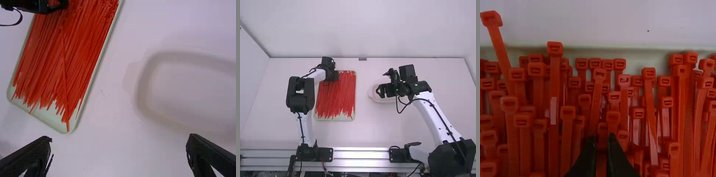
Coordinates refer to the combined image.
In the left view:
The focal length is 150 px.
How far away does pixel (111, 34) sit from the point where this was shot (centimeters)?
34 centimeters

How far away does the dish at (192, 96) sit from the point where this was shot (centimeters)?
26 centimeters

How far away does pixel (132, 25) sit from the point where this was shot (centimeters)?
32 centimeters

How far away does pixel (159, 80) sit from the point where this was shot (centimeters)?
29 centimeters

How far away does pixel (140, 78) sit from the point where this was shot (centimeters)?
27 centimeters

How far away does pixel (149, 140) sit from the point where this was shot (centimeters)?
28 centimeters

